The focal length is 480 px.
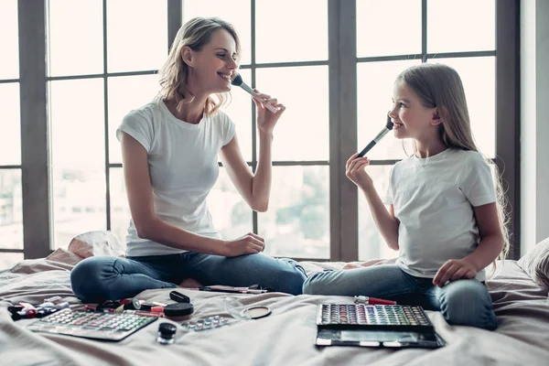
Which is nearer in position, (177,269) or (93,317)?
(93,317)

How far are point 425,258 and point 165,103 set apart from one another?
90 centimetres

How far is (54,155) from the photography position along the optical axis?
2262 millimetres

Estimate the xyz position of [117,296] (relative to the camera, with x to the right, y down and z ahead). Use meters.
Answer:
(-0.38, 0.28, 1.17)

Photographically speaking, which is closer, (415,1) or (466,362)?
(466,362)

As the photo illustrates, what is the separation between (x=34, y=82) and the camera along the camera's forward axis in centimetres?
224

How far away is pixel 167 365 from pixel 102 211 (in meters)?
1.63

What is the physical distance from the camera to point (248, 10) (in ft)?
6.69

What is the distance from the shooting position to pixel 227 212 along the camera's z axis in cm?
211

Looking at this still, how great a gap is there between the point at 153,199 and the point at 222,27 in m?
0.57

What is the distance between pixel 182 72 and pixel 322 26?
74cm

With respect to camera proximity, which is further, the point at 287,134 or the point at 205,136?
the point at 287,134

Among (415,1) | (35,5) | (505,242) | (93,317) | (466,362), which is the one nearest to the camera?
(466,362)

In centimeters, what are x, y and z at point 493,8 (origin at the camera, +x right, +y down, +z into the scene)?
(83, -66, 183)

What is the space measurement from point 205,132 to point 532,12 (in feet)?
3.86

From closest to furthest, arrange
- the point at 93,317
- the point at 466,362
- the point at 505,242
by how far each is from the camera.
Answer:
the point at 466,362
the point at 93,317
the point at 505,242

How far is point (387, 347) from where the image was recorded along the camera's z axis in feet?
2.57

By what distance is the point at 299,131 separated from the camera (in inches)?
79.3

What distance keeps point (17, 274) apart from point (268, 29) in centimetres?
132

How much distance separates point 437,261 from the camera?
1179 mm

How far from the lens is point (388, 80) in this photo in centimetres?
192

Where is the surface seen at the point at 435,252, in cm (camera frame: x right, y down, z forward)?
(39, 17, 118)

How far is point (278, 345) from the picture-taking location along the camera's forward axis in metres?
0.81
